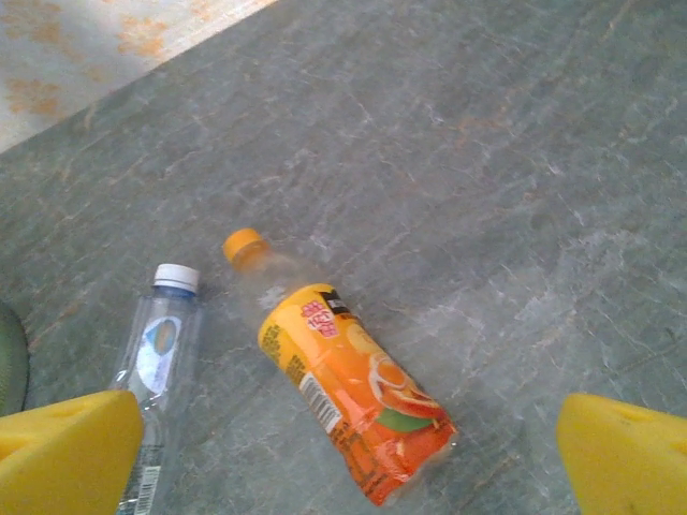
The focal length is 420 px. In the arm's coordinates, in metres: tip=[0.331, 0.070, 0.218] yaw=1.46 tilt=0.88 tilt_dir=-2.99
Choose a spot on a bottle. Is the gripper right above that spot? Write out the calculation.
Bottle: pixel (390, 429)
Going straight down, the gripper lands at: (432, 418)
Error right in the picture ≈ -0.022 m
Error up in the picture ≈ -0.005 m
Picture right, in the arm's axes = (cos(yaw), sin(yaw)) = (cos(1.46), sin(1.46)) = (0.111, 0.994)
Picture up, in the arm's axes = (-sin(yaw), cos(yaw)) = (-0.994, 0.111)
Move = error right × picture right + error up × picture up = -0.022 × (0.111, 0.994) + (-0.005) × (-0.994, 0.111) = (0.003, -0.022) m
Target = tip + move = (0.331, 0.070) + (0.003, -0.022) = (0.334, 0.048) m
Distance to move = √(0.003² + (-0.022)²) = 0.022 m
Lined up (within 0.02 m)? 0.022 ≥ 0.02, so no
